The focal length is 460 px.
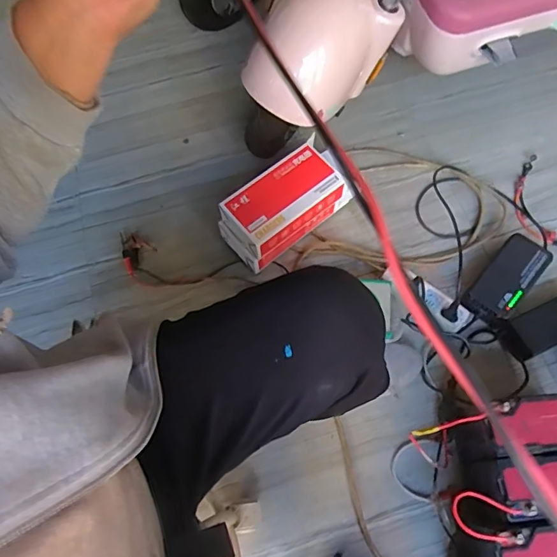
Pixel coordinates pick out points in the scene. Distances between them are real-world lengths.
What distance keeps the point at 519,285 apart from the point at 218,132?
0.694 metres

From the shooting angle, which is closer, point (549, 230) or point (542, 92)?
point (549, 230)

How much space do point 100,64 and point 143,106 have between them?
803 mm

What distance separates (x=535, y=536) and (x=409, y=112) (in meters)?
0.843

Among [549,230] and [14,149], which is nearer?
[14,149]

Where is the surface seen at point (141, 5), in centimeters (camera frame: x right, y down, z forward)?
(-9.3, -18.5, 30.9)

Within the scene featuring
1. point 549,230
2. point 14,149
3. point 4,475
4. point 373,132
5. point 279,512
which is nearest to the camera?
point 4,475

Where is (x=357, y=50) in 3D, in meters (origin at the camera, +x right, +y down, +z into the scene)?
(0.129, -0.375, 0.748)

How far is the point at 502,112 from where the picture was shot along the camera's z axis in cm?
104.2

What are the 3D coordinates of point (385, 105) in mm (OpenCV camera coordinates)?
(249, -401, 1054)

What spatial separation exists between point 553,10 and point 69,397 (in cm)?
95.7

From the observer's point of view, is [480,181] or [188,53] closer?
[480,181]

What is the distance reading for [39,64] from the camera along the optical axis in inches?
12.11

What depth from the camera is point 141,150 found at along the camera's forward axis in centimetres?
101.7

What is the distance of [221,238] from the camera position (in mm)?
922

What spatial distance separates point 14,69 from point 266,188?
0.557 metres

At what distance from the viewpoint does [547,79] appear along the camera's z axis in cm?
107.6

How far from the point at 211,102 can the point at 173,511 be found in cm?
90.0

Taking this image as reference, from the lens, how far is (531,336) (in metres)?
0.775

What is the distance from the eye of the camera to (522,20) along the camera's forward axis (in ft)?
2.583

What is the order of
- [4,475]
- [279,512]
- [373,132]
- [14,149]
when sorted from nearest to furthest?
[4,475] → [14,149] → [279,512] → [373,132]

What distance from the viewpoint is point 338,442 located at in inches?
30.46

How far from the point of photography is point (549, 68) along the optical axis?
3.570 ft
